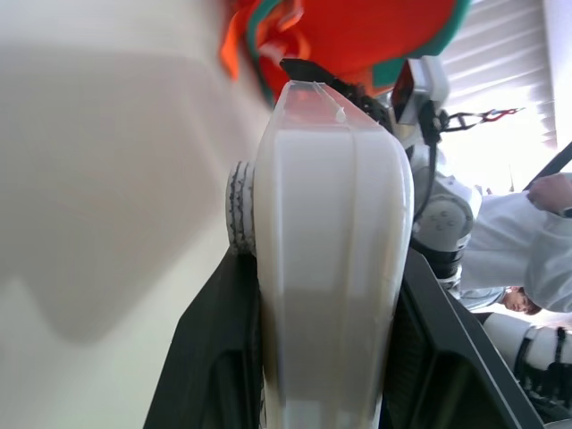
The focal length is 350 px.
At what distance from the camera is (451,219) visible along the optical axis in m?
0.315

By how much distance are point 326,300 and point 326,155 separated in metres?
0.024

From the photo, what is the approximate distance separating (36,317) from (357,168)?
5.06 inches

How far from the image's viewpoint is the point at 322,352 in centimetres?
6.3

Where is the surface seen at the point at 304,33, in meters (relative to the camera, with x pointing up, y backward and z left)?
(0.206, -0.393, -0.021)

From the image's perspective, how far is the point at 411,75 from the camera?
264 millimetres

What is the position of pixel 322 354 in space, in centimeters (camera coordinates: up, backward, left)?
(-2.5, -6.3, -0.7)

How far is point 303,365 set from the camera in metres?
0.065

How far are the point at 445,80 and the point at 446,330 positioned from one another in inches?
10.14

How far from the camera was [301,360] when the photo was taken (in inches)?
2.54

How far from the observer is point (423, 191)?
29.7cm

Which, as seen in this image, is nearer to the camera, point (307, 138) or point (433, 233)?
point (307, 138)

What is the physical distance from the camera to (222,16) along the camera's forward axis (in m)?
0.336

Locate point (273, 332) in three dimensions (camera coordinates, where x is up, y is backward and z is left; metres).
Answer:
(-0.021, -0.064, 0.002)

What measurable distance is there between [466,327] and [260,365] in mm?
36

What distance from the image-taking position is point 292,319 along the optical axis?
0.202ft

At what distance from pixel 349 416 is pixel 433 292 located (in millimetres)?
31

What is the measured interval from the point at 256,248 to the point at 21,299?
107 millimetres

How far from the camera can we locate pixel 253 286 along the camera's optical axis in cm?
6.4

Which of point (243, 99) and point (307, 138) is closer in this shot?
point (307, 138)

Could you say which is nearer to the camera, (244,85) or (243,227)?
(243,227)
